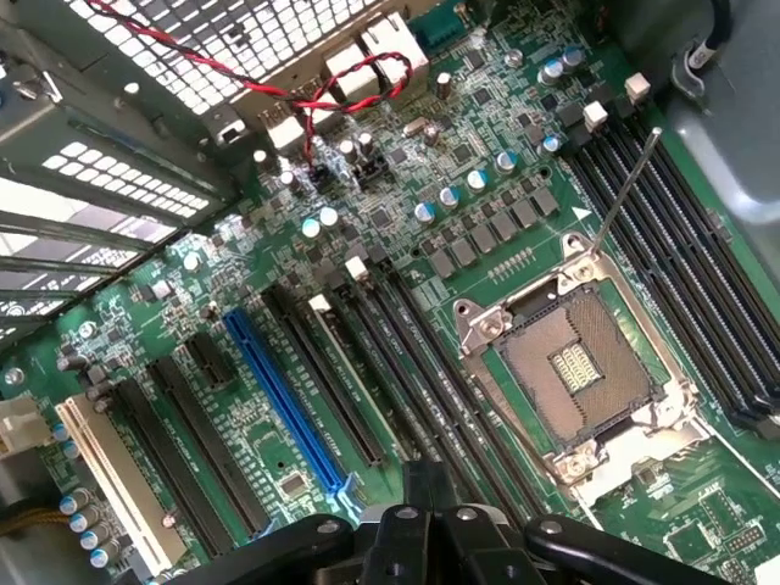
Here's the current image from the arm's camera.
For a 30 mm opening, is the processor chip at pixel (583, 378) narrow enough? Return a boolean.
false
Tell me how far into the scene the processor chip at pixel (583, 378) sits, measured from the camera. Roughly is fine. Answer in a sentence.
The processor chip at pixel (583, 378) is at a depth of 210 mm.
